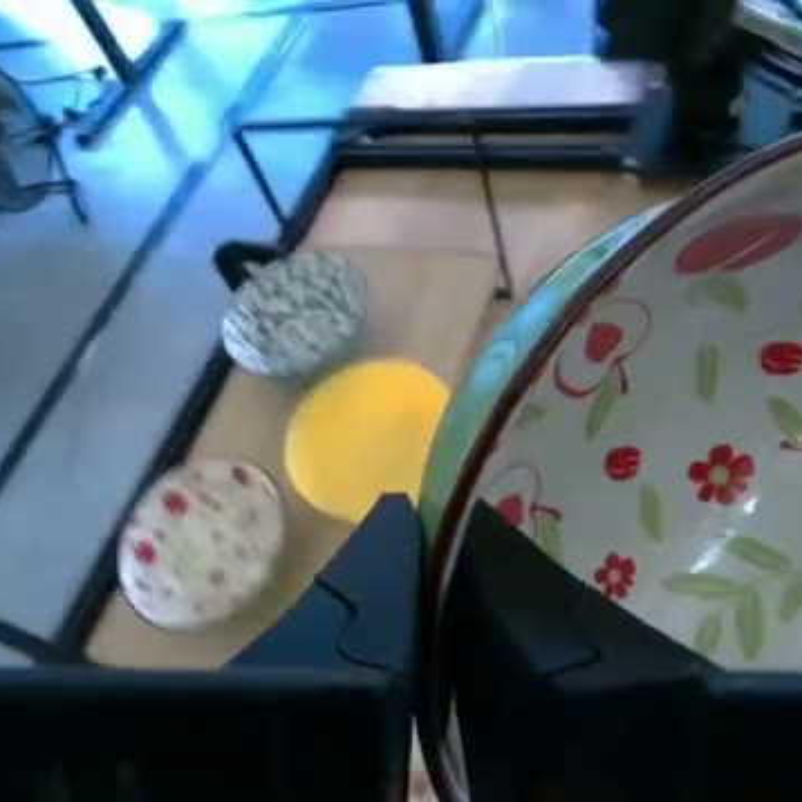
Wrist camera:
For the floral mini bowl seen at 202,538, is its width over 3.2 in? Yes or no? Yes
